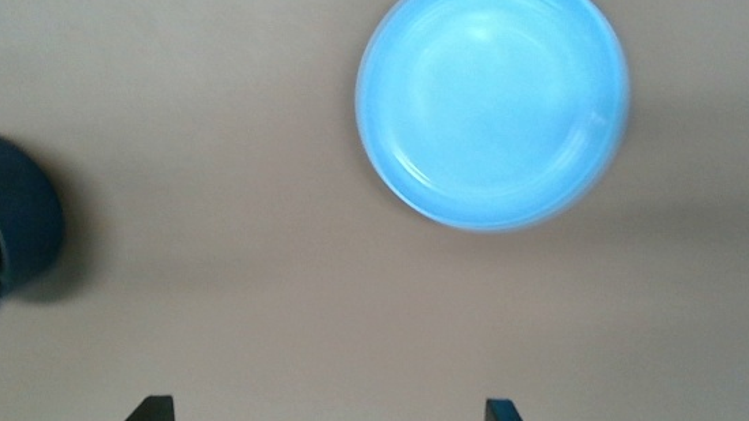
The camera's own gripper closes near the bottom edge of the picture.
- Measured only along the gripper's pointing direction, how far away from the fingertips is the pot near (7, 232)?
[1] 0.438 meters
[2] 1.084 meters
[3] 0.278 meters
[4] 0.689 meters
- 3
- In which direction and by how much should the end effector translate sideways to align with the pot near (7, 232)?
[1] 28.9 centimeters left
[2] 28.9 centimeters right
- 1
